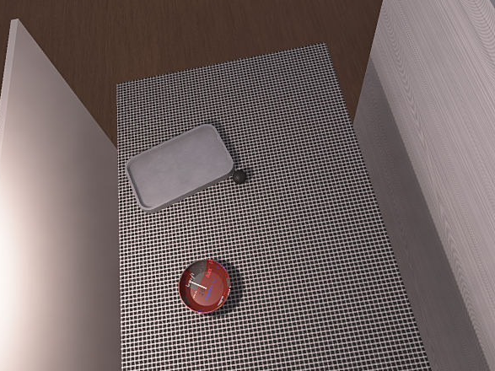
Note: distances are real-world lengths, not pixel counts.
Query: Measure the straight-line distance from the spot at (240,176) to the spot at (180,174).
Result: 18.2cm
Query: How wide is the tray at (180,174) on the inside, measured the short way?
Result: 17.1cm
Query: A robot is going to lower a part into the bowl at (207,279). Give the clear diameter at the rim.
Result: 12.5cm
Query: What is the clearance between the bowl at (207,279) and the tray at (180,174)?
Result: 19.2cm
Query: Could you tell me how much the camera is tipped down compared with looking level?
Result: 65 deg
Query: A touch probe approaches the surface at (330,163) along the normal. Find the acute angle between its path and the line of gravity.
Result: 0 deg
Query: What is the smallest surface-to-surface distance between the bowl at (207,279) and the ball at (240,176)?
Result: 22.6cm
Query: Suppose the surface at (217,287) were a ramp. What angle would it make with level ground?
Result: 0 deg
